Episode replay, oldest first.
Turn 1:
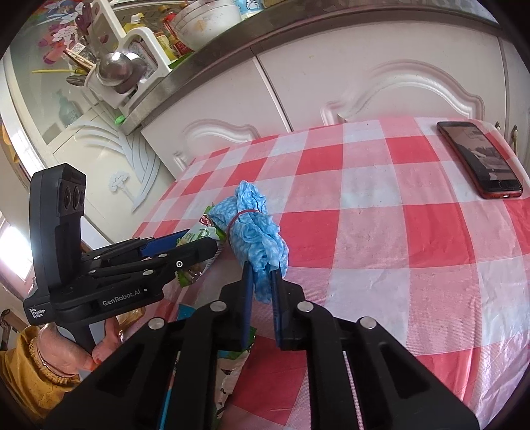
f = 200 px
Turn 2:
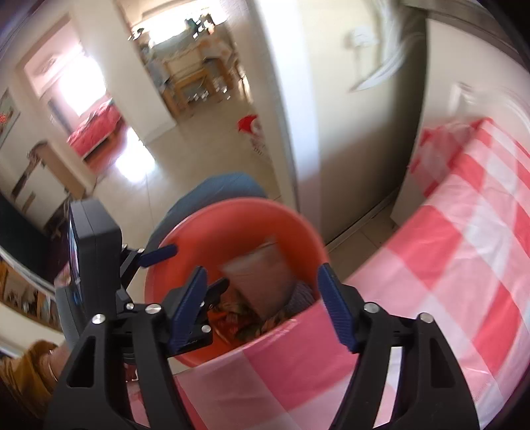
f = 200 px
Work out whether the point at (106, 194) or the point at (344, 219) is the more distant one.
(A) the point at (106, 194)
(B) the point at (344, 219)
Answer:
A
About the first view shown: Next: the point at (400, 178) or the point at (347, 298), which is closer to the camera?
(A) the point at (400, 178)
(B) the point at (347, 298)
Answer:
B
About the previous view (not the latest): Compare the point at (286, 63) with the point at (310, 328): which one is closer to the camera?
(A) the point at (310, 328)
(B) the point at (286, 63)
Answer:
A
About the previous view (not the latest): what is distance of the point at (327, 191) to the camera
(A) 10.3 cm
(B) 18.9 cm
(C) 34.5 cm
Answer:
B
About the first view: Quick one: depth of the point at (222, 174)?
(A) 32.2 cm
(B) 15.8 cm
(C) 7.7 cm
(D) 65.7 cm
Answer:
A
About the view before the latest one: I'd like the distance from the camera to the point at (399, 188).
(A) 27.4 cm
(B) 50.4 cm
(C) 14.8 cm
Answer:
C
